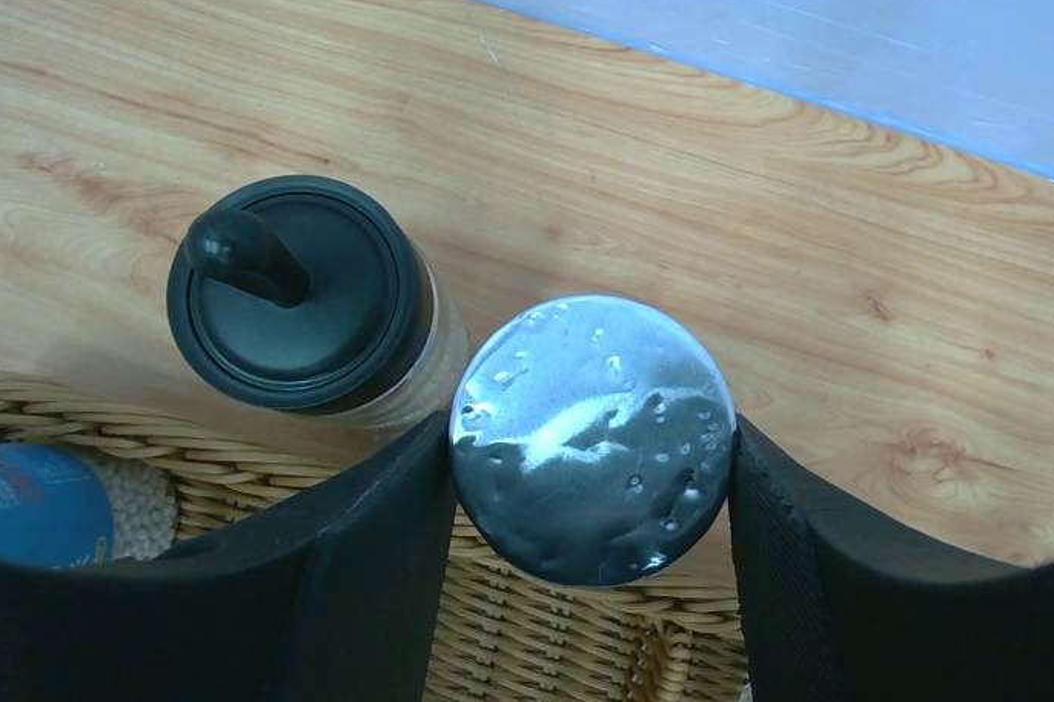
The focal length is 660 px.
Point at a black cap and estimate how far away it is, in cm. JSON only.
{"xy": [298, 294], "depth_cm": 16.0}
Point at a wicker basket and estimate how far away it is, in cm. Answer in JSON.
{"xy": [543, 647], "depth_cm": 25.3}
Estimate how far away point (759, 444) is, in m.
0.121
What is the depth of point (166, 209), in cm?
27.4
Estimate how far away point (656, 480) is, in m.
0.125
